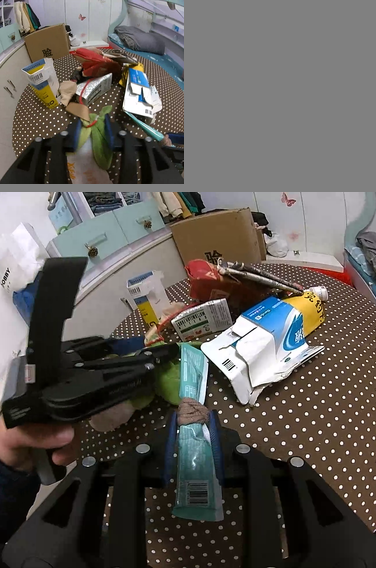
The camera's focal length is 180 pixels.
(1) Can you tell how far the yellow pouch @ 311,311 is from the camera? Roughly is fine.
Solution: 16 cm.
(2) Now determine: point 189,507 or point 270,401, which is farther from the camera?
Solution: Point 270,401.
(3) Say the depth of the green bag @ 169,383. Roughly is fine.
Solution: 16 cm.
(4) How far does the camera sit from point 313,324? Roughly is fine.
Solution: 18 cm.
(5) Depth of point 114,356 from the viewer? Roughly is fine.
Solution: 18 cm.
(6) Check whether the distance from the camera to point 209,230 exceeds 30 cm. Write 1 for yes and 0 for no.
Solution: 1
(7) What's the distance from my viewpoint to point 139,413? Roughly is fine.
Solution: 21 cm.
(8) Measure the straight-line distance from the yellow pouch @ 311,311 to the green bag @ 169,383. Roughly is fine.
Solution: 18 cm.
